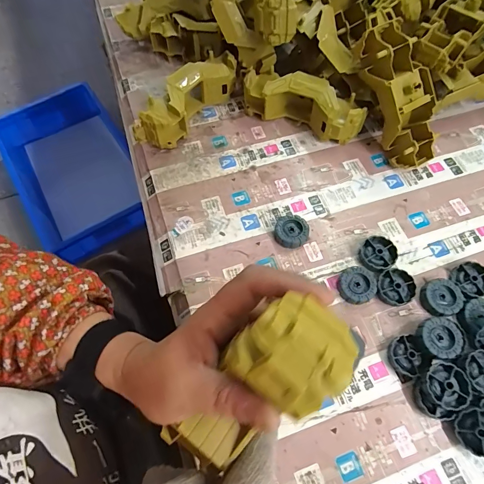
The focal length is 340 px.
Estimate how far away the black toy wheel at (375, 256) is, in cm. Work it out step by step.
Endpoints: (357, 254), (397, 254)
Physical span ≈ 4.5 cm
Apparent span = 397 - 357 = 40 px
Depth = focal length · physical span / apparent span = 340 · 4.5 / 40 = 38.2 cm
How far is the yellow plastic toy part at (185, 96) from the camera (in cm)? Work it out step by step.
Endpoints: (137, 141), (233, 56)
Physical span ≈ 17.2 cm
Apparent span = √((233 - 137)² + (141 - 56)²) = 128 px
Depth = focal length · physical span / apparent span = 340 · 17.2 / 128 = 45.7 cm
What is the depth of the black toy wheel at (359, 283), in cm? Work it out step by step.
Endpoints: (336, 285), (377, 285)
Physical span ≈ 4.3 cm
Apparent span = 377 - 336 = 41 px
Depth = focal length · physical span / apparent span = 340 · 4.3 / 41 = 35.7 cm
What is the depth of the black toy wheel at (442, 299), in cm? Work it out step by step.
Endpoints: (419, 299), (465, 299)
Physical span ≈ 4.8 cm
Apparent span = 465 - 419 = 46 px
Depth = focal length · physical span / apparent span = 340 · 4.8 / 46 = 35.5 cm
